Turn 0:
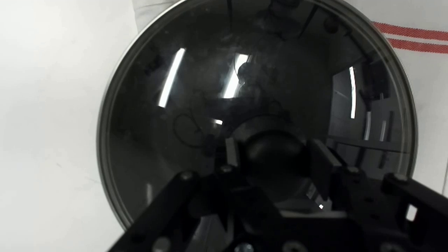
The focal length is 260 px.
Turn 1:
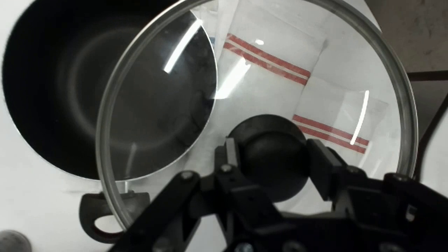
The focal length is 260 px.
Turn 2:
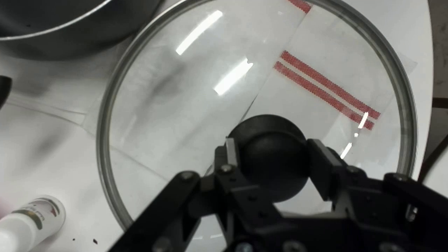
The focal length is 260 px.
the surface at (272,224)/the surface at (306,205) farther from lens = surface at (306,205)
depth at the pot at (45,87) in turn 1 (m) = 0.346
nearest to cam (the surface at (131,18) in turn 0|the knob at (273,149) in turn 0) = knob at (273,149) in turn 0
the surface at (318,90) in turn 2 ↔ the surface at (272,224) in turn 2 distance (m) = 0.256
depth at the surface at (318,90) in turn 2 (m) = 0.309
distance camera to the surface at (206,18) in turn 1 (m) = 0.401
